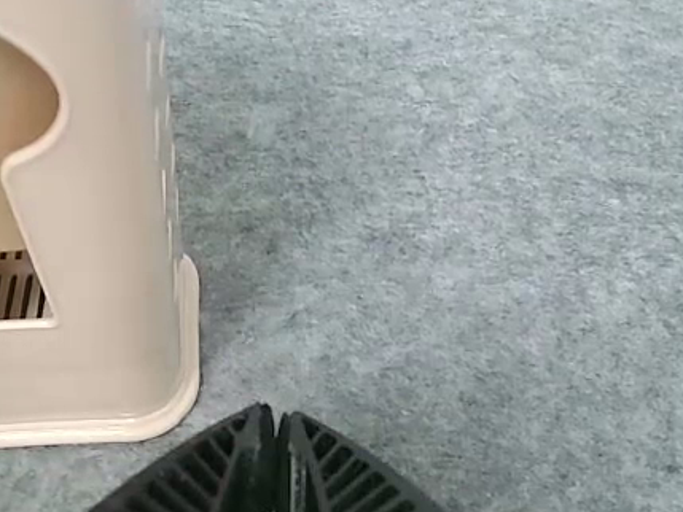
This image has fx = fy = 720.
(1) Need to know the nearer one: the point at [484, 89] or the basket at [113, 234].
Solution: The basket at [113, 234]
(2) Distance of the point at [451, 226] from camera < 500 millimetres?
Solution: Yes
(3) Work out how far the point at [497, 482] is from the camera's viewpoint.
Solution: Roughly 188 millimetres
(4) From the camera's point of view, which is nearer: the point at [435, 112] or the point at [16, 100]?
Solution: The point at [16, 100]
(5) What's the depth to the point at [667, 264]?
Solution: Roughly 232 millimetres
